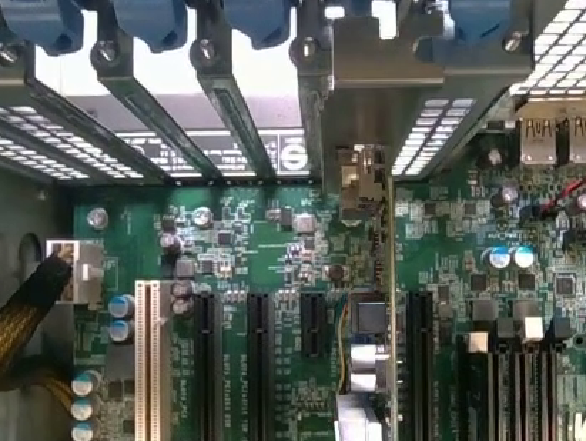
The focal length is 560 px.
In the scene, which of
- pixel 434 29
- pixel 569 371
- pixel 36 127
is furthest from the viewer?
pixel 569 371

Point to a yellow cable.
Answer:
[10,331]

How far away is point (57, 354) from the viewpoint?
0.22 m

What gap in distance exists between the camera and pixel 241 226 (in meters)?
0.23

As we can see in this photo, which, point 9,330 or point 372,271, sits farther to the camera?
point 372,271

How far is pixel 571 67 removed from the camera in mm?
164

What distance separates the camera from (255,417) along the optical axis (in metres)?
0.21

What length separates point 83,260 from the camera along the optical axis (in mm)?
208

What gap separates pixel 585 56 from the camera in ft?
0.51

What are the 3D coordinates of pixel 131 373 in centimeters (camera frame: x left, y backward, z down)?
(6.3, -21.6, 5.9)

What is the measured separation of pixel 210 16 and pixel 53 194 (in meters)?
0.14

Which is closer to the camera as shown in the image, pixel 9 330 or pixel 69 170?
pixel 9 330

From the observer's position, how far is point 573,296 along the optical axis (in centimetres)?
21.2

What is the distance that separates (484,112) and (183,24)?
0.242ft

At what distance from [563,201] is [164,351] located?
165 millimetres

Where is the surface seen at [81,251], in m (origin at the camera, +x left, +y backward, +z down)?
(0.077, -0.207, 0.012)

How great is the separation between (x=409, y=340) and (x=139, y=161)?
11.9 cm

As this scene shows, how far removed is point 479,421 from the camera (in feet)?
0.66
